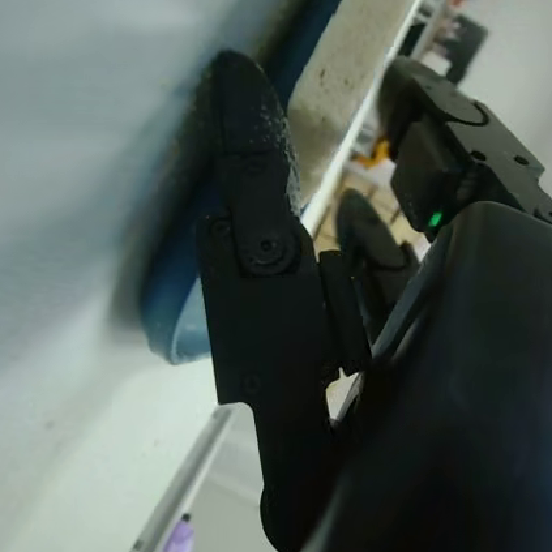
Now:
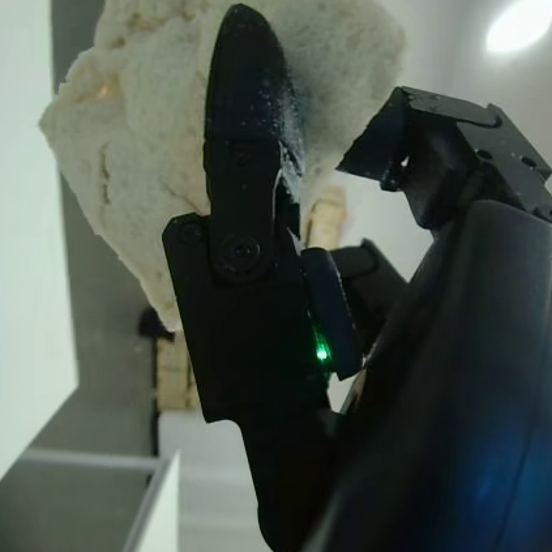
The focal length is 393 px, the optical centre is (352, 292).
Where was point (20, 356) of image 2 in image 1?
hidden
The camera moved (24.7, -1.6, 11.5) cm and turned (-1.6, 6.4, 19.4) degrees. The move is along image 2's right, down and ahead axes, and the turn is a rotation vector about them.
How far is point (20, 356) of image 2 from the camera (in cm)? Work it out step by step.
In image 1: hidden, so can't triangulate
Depth ≈ 47.0 cm
